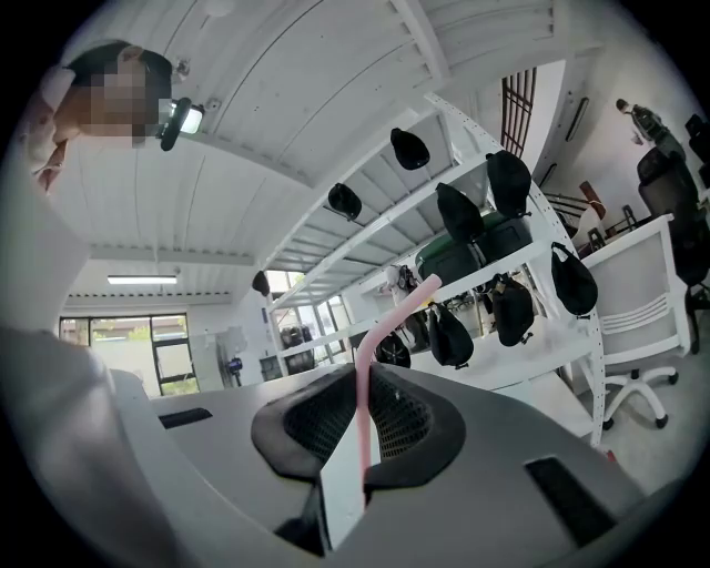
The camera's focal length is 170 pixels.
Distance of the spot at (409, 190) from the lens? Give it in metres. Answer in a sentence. In camera coordinates, the spot at (409, 190) has a depth of 1.242 metres.
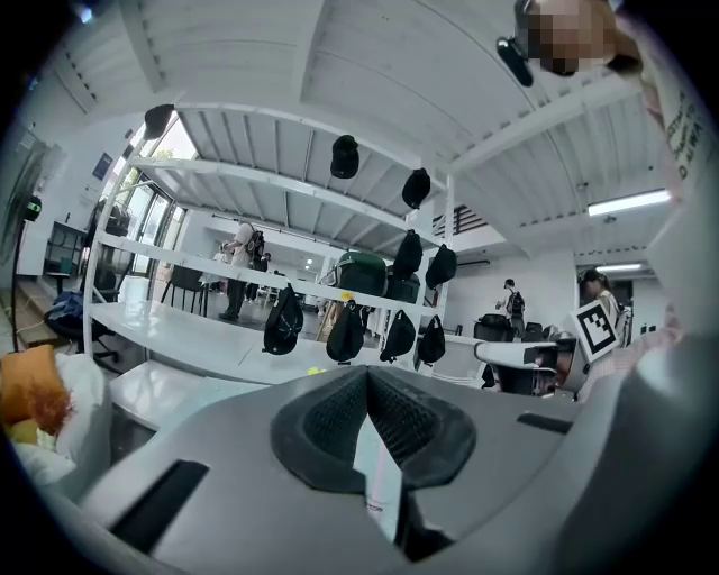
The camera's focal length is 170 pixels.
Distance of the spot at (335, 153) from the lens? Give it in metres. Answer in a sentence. In camera coordinates, the spot at (335, 153) has a depth of 0.677 metres.
